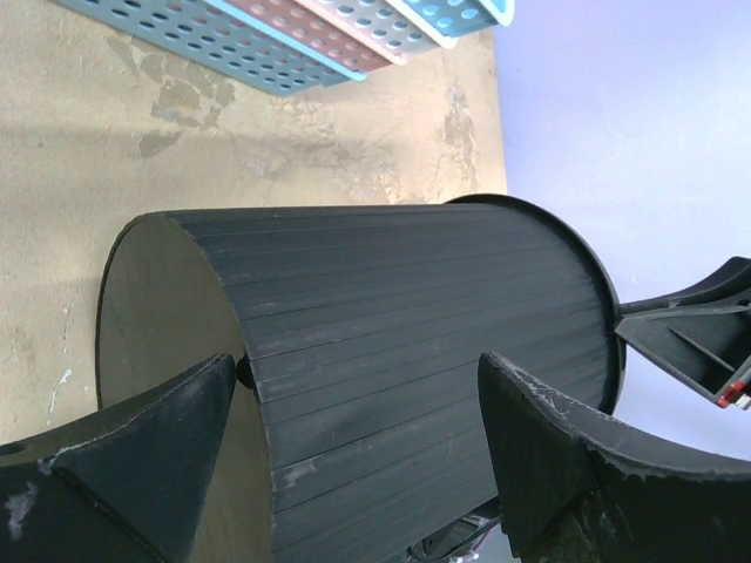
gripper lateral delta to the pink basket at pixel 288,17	1.7 inches left
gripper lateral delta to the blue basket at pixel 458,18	2.1 inches right
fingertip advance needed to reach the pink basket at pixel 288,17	7.8 inches
